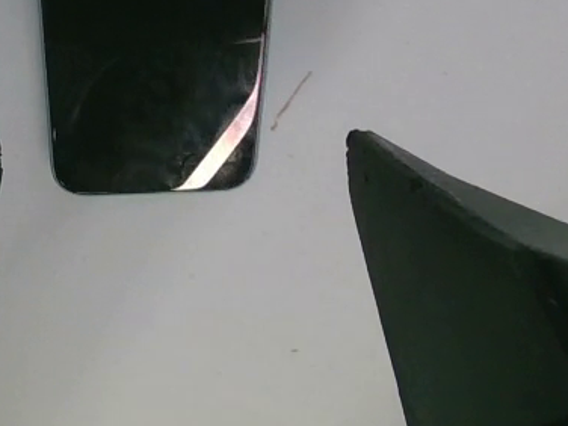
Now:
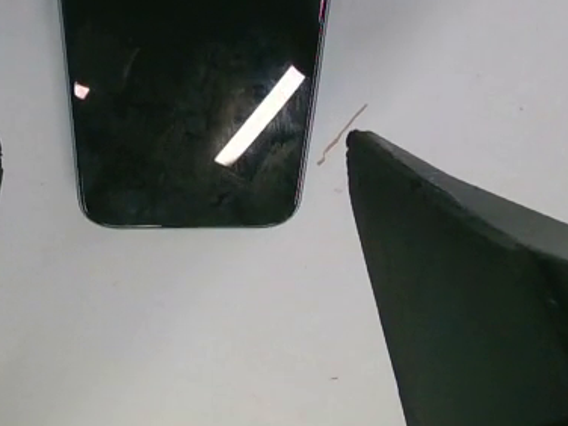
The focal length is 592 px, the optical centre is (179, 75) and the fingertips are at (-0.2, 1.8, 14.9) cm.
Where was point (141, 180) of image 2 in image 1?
[110, 145]
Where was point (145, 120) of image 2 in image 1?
[114, 86]
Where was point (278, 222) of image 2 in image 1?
[237, 185]
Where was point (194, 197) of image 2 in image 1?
[159, 161]
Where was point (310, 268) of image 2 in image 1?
[268, 233]
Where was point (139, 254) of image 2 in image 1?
[108, 223]
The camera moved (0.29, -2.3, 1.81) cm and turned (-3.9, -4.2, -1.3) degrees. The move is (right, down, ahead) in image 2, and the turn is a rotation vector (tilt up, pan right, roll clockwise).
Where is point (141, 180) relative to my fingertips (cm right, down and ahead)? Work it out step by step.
In image 1: (110, 145)
Lens distortion: small
With the camera's turn undone = (110, 145) rotated by (3.9, 4.2, 1.3) degrees = (153, 103)
Shift in y = 103 − 180 = -77 px
Pixels from centre = 103 − 75 = 28 px
Depth = (focal length × move down − pixels from centre × move ahead) ÷ shift = (592 × (-2.3) − 28 × 1.81) ÷ (-77) = (-1361.6 − 50.68) ÷ (-77) = -1412.28 ÷ (-77) = 18.3 cm
Right of the camera = (x − centre x) × depth ÷ focal length = (141 − 179) × 18.3 ÷ 592 = -1.2 cm
Down from the camera = (y − centre y) × depth ÷ focal length = (180 − 75) × 18.3 ÷ 592 = 3.2 cm
Offset = (right, down, depth) − fingertips = (-1.2, 3.2, 18.3) − (-0.2, 1.8, 14.9) = (-1.0, 1.4, 3.4) cm
Between the fingers? no
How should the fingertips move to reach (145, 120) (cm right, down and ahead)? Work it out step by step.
In image 1: (114, 86)
Lens distortion: small
With the camera's turn undone = (114, 86) rotated by (3.9, 4.2, 1.3) degrees = (158, 45)
Shift in y = 45 − 120 = -75 px
Pixels from centre = 45 − 75 = -30 px
Depth = (focal length × move down − pixels from centre × move ahead) ÷ shift = (592 × (-2.3) − (-30) × 1.81) ÷ (-75) = (-1361.6 − (-54.3)) ÷ (-75) = -1307.3 ÷ (-75) = 17.4 cm
Right of the camera = (x − centre x) × depth ÷ focal length = (145 − 179) × 17.4 ÷ 592 = -1.0 cm
Down from the camera = (y − centre y) × depth ÷ focal length = (120 − 75) × 17.4 ÷ 592 = 1.3 cm
Offset = (right, down, depth) − fingertips = (-1.0, 1.3, 17.4) − (-0.2, 1.8, 14.9) = (-0.8, -0.5, 2.5) cm
Between the fingers? no
